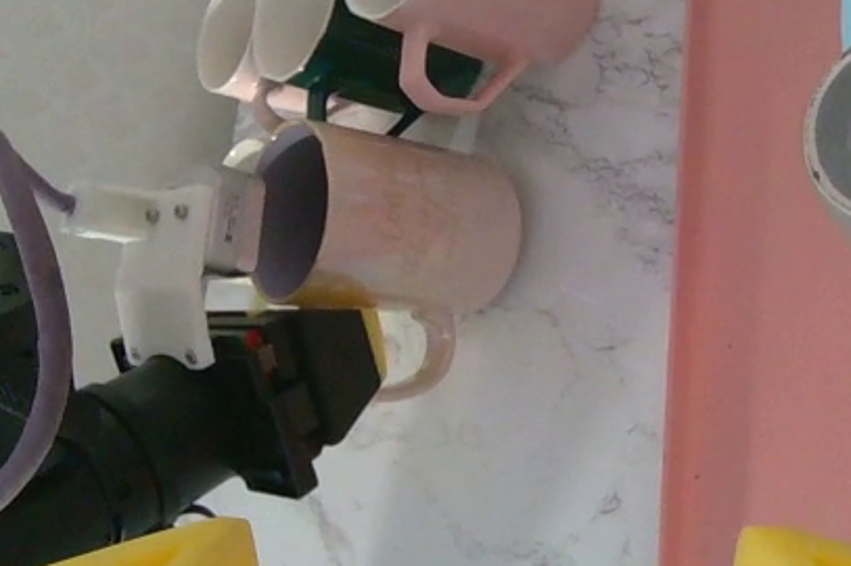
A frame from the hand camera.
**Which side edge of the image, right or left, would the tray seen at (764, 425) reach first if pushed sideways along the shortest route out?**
right

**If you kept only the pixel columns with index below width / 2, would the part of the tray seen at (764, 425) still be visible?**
no

